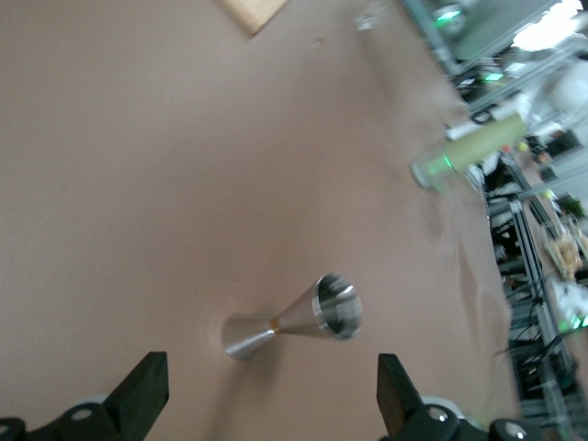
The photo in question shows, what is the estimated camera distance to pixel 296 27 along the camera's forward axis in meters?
0.659

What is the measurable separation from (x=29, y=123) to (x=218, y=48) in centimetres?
26.9

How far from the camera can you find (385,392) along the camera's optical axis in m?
0.134

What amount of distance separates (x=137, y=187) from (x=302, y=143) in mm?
275

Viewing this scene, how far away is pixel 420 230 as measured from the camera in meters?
0.715

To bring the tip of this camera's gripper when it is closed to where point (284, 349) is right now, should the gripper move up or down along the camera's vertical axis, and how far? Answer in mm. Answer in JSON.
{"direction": "down", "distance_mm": 61}

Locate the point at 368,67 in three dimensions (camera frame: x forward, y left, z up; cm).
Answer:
(87.7, -17.8, 38.9)

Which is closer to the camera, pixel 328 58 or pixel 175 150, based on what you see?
pixel 175 150

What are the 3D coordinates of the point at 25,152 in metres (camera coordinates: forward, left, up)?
(0.248, 0.191, 0.051)

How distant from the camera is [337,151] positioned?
589mm

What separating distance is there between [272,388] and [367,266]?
0.813 feet

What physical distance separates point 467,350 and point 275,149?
0.520 m

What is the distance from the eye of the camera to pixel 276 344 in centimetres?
34.5

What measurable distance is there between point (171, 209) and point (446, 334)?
529mm

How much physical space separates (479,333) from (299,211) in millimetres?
528

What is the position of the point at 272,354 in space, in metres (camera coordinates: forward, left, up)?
(0.336, 0.023, -0.123)

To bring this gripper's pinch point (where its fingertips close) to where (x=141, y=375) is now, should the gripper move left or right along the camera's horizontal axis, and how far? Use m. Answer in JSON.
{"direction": "left", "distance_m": 0.046}

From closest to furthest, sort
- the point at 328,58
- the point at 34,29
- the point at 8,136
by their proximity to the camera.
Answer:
the point at 8,136
the point at 34,29
the point at 328,58

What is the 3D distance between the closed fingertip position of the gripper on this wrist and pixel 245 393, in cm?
16.2

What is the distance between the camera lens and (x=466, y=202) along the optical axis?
41.79 inches

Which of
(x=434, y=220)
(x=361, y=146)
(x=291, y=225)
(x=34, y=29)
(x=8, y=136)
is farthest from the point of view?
(x=434, y=220)

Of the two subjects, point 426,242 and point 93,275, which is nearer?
point 93,275

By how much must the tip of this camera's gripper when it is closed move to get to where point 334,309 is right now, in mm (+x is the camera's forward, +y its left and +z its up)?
(98, -38, 0)

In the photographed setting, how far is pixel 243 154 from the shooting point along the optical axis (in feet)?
1.364

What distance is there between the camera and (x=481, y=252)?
38.62 inches

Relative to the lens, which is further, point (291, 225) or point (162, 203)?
point (291, 225)

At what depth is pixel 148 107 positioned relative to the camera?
341 millimetres
